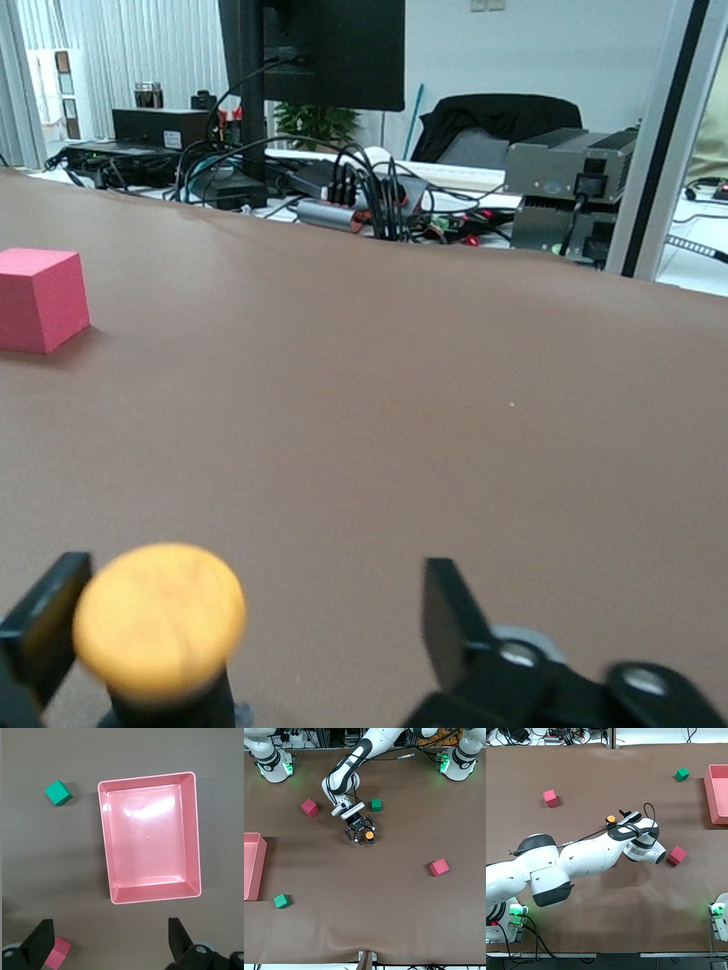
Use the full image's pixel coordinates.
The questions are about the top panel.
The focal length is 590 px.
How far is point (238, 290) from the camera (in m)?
0.544
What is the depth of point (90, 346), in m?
0.432
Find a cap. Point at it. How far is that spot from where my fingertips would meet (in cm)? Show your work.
Where the fingertips would meet: pixel (259, 592), depth ≈ 16.4 cm
Cap: pixel (161, 619), depth ≈ 12.0 cm
Forward = object depth - fingertip depth = 12.0 - 16.4 = -4.4 cm
Right of the fingertips ≈ -1.7 cm
Down from the fingertips ≈ -1.1 cm
Distance = sqrt(forward^2 + right^2 + down^2) = sqrt((-4.4)^2 + (-1.7)^2 + (-1.1)^2) = 4.8 cm
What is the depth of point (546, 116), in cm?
182.9
